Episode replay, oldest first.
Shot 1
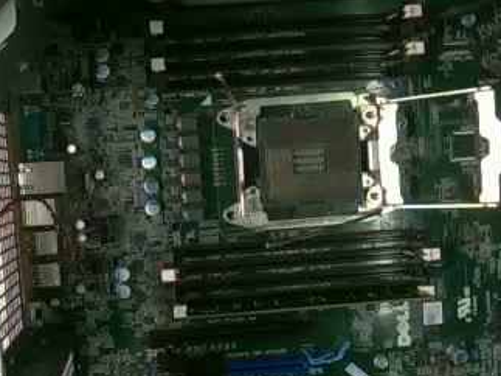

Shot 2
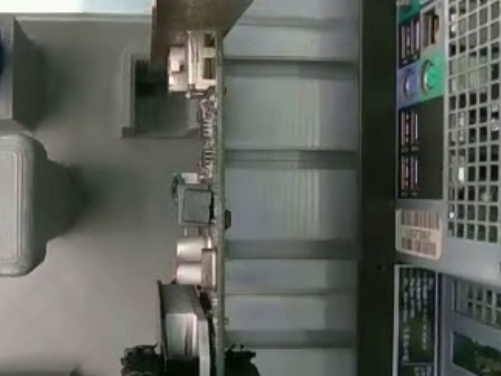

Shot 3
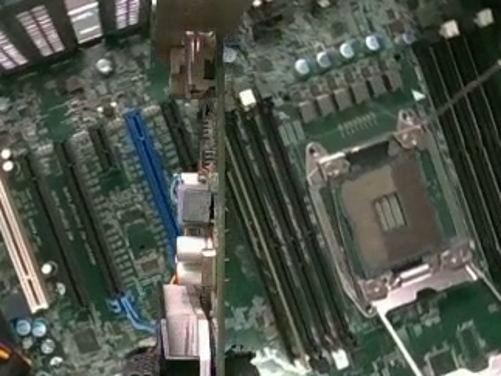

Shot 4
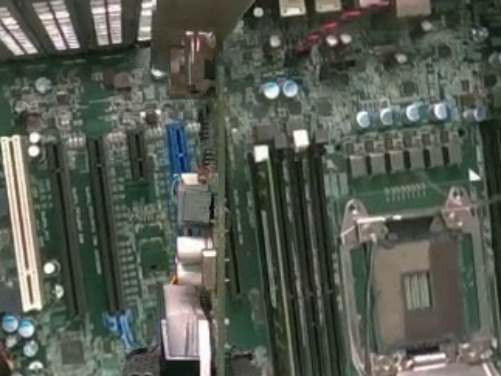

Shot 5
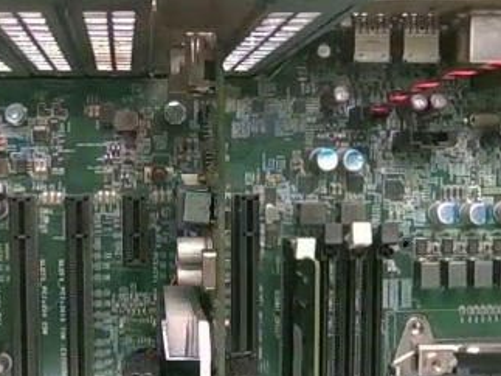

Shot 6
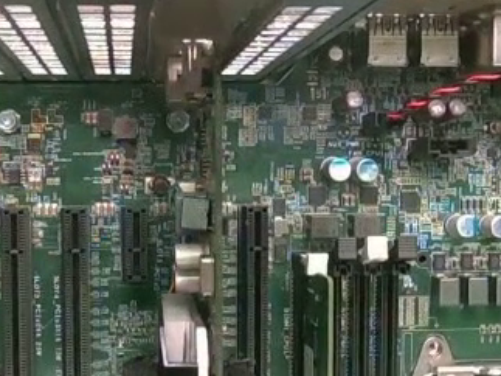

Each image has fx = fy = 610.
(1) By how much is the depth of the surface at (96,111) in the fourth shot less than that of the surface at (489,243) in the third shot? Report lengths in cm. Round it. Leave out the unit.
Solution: 6
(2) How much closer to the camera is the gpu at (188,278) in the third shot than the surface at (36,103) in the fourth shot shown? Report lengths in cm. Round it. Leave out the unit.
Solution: 14
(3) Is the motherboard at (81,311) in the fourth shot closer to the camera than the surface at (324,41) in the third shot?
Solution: yes
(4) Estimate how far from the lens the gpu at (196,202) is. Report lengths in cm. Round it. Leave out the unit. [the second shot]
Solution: 15
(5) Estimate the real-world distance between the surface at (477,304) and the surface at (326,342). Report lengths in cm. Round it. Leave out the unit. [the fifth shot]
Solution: 6
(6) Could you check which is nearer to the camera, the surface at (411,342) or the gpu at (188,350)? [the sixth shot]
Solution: gpu at (188,350)
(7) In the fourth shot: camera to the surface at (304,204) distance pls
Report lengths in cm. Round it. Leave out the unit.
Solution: 32
